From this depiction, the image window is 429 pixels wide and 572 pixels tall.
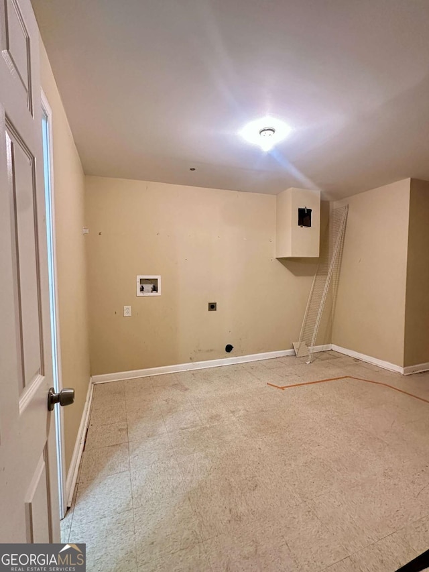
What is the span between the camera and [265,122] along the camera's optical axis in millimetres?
1867

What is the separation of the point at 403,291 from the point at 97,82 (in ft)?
11.9

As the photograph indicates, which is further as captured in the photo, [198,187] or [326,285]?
[326,285]

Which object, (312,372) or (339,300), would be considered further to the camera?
(339,300)

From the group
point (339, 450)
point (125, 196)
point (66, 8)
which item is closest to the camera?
point (66, 8)

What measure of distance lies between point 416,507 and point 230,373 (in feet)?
6.78

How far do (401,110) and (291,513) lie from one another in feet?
8.42

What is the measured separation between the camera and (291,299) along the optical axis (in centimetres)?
393

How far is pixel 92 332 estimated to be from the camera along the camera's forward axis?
117 inches

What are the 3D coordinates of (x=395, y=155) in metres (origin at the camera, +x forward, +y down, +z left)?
(2.41, -1.23, -1.71)

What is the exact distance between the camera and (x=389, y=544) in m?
1.20

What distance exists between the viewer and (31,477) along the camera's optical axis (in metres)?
0.63

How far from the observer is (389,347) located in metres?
3.31

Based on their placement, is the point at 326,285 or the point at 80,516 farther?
the point at 326,285

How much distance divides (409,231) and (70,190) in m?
3.58

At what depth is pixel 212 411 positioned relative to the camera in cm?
236

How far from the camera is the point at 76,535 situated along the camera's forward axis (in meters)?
1.24

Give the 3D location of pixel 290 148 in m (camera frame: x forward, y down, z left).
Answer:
(2.28, -1.23, -0.68)

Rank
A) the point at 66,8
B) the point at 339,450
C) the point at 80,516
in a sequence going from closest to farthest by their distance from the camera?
the point at 66,8
the point at 80,516
the point at 339,450

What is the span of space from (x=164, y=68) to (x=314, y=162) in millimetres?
1767

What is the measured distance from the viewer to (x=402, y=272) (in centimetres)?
312

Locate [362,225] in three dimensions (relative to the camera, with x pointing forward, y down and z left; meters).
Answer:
(3.61, -0.85, -2.09)

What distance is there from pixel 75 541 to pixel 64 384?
0.73 metres
